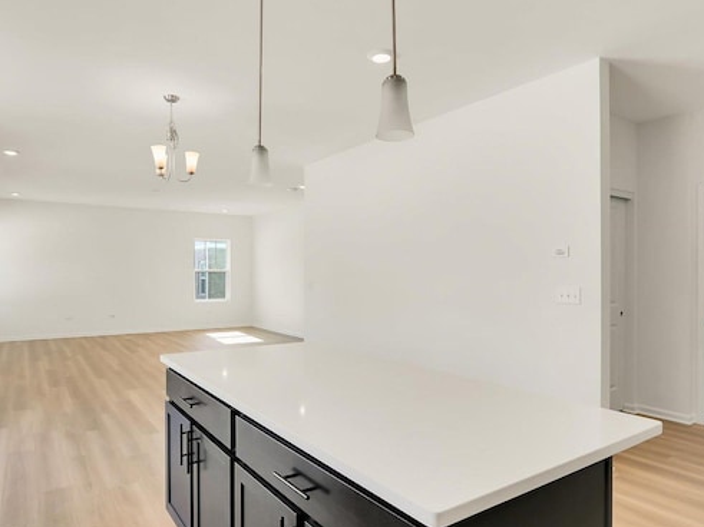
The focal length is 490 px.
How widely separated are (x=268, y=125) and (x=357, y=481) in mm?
3962

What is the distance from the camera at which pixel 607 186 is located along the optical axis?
10.4ft

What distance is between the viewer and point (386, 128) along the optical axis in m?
1.83

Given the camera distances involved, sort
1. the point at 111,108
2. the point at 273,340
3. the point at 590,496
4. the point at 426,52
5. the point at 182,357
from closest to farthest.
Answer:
the point at 590,496, the point at 182,357, the point at 426,52, the point at 111,108, the point at 273,340

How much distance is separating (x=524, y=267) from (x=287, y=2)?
2336mm

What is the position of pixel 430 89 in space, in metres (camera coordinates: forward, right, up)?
(3.65, 0.57, 1.28)

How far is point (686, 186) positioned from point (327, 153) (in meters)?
3.42

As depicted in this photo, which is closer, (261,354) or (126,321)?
(261,354)

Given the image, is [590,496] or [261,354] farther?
[261,354]

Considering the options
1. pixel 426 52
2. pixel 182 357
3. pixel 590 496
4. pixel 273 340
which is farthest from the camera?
pixel 273 340

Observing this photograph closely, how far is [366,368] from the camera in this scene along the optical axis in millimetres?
2037

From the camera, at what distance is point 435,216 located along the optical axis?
14.1 ft

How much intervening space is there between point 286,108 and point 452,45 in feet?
5.16

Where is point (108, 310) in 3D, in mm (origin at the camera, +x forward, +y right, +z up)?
(9485, -4799, -916)

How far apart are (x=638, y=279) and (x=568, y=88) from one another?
82.4 inches

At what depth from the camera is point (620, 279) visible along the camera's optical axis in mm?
4481

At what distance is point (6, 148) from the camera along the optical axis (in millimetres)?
5084

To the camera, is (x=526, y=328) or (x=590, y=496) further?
(x=526, y=328)

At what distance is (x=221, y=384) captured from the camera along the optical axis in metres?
1.72

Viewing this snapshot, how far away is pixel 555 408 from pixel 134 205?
31.0 feet

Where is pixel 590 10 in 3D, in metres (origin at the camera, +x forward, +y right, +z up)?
(2.61, 1.23, 1.31)

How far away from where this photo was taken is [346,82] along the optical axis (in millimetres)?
3528

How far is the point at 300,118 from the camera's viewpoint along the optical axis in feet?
14.2
